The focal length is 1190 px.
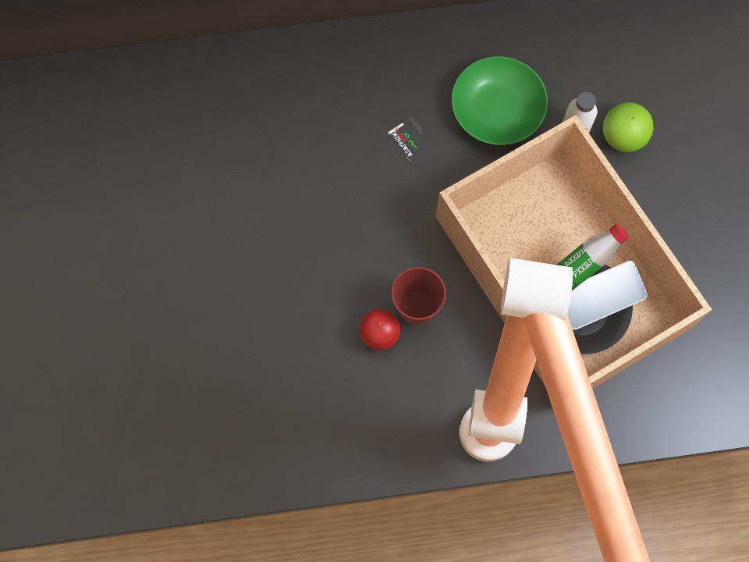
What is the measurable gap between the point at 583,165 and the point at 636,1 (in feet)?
1.150

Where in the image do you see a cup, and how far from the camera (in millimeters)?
(418, 294), 1970 millimeters

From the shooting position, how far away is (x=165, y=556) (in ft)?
8.761

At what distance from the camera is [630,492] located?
8.894 feet

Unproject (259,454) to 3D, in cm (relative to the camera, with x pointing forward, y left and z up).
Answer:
(190.1, 18.3, -27.7)

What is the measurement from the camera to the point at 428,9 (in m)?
2.119

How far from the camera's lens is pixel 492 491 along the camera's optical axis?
2711mm

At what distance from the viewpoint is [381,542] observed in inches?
105.49

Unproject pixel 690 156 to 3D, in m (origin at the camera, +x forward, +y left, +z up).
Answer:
(2.043, -0.542, 0.213)

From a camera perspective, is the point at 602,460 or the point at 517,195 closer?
the point at 602,460

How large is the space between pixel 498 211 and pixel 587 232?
15.4 cm

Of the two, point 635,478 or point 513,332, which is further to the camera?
point 635,478

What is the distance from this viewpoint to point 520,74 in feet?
6.767

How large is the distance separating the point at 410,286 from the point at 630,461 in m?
0.450

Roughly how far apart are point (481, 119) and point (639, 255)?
356 millimetres

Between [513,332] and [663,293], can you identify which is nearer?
[513,332]

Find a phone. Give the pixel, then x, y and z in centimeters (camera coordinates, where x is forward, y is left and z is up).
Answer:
(605, 294), at (193.1, -37.4, -2.2)

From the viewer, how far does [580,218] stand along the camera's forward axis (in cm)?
200.9

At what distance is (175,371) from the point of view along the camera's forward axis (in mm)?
1938
